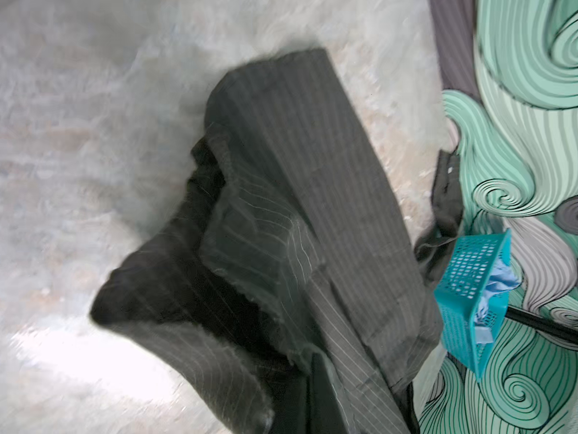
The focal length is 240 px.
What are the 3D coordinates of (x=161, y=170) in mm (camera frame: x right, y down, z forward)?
(-97, -33, 196)

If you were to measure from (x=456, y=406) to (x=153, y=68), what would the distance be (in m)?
1.057

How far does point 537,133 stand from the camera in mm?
426

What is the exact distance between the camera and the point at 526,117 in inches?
16.54

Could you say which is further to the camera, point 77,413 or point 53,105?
point 77,413

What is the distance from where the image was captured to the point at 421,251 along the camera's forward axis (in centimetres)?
49.0

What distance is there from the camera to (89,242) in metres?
0.177

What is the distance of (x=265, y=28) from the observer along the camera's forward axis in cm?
22.8

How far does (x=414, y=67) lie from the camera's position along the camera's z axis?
383mm

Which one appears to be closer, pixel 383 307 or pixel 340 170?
pixel 340 170

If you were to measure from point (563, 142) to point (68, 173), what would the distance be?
0.687 m

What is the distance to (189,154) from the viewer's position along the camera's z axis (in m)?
0.206

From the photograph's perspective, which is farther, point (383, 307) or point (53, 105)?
point (383, 307)

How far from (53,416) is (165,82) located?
23.7 centimetres

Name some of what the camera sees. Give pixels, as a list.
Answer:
- teal mesh basket (465, 271)

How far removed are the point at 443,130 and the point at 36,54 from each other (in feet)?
1.883

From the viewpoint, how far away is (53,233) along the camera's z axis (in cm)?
16.6

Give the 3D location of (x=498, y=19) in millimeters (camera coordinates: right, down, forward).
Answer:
(322, -281, 360)
